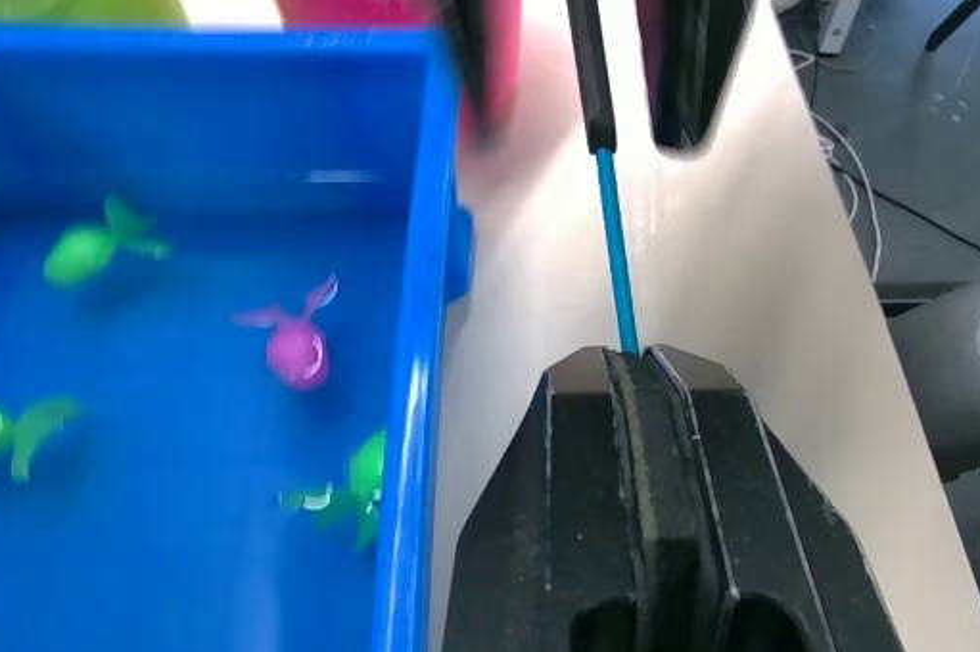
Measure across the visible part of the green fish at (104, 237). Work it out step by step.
Actual size ≈ 3.4 cm
Endpoints: (48, 255), (152, 222)
Apparent size = sqrt((152 - 48)^2 + (255 - 222)^2) = 109 px
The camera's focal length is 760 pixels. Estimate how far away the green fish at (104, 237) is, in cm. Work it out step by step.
Distance from the camera = focal length * actual size / apparent size = 760 * 3.4 / 109 = 23.7 cm
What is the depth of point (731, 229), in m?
0.299
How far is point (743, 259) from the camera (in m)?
0.292
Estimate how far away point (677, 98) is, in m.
0.102
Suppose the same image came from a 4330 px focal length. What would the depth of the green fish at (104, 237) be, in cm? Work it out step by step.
Distance from the camera = focal length * actual size / apparent size = 4330 * 3.4 / 109 = 135.1 cm
